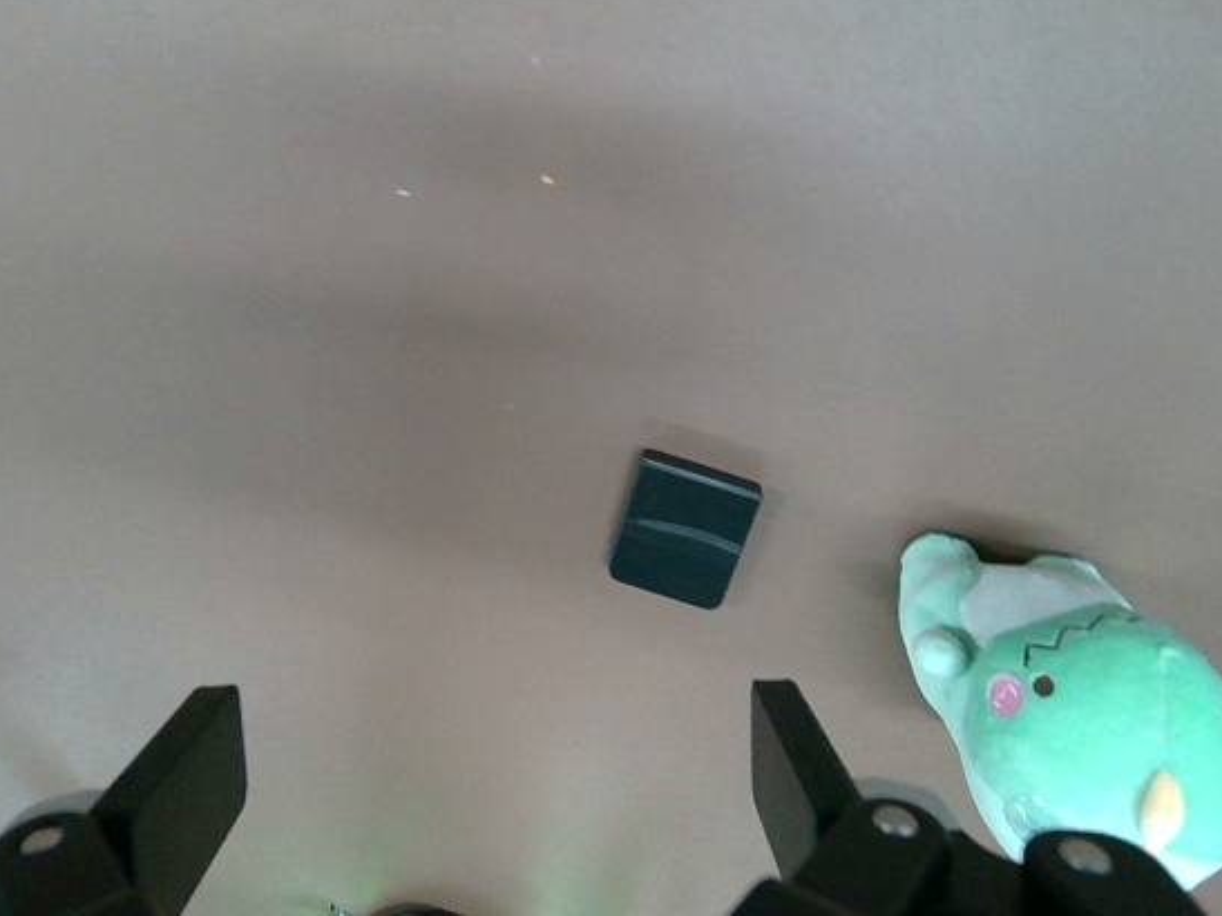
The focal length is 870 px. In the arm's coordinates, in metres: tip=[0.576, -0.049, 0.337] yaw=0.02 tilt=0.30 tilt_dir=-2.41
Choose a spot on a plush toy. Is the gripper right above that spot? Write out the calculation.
Plush toy: at (1089, 720)
Spot straight below the gripper: (668, 308)
Offset right in the image ≈ 0.180 m
Offset up in the image ≈ -0.119 m
Image right, in the arm's axes = (cos(yaw), sin(yaw)) = (cos(0.02), sin(0.02)) = (1.000, 0.020)
Image up, in the arm's axes = (-sin(yaw), cos(yaw)) = (-0.020, 1.000)
Move = offset right × image right + offset up × image up = 0.180 × (1.000, 0.020) + (-0.119) × (-0.020, 1.000) = (0.182, -0.115) m
New position = tip + move = (0.576, -0.049) + (0.182, -0.115) = (0.758, -0.164) m
Distance to move = √(0.182² + (-0.115)²) = 0.215 m
Lined up (within 0.02 m)? 0.215 ≥ 0.02, so no
